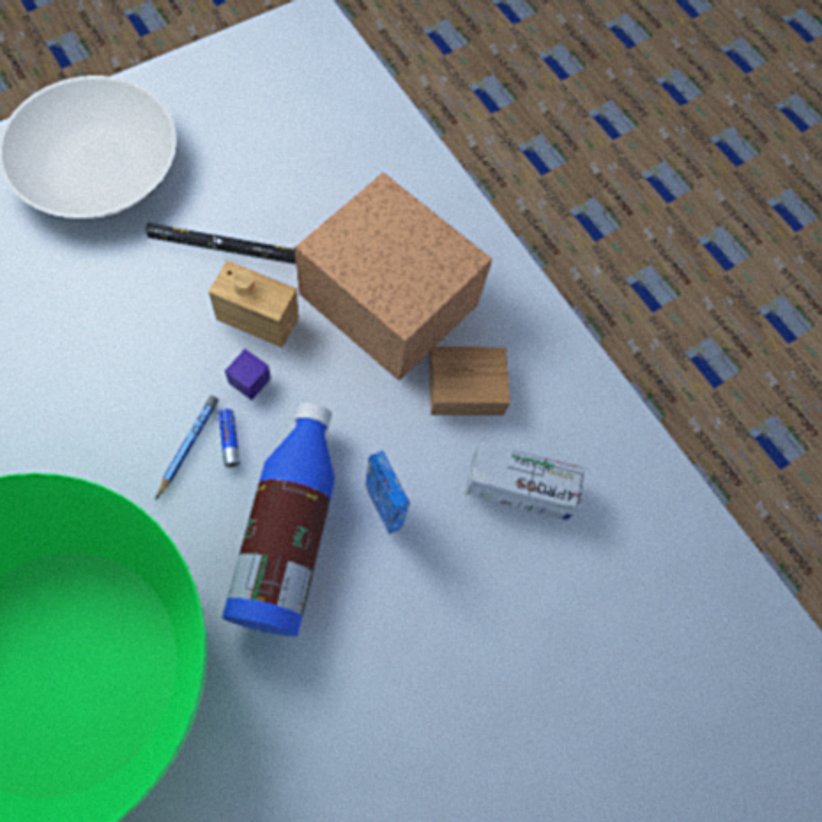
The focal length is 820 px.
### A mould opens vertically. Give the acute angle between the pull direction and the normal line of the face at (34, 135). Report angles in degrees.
46 degrees.

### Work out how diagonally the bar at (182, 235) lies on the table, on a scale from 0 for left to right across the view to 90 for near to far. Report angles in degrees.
9 degrees.

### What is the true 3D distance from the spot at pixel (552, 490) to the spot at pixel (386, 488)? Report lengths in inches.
5.8 inches.

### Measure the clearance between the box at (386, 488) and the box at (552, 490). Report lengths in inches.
2.5 inches.

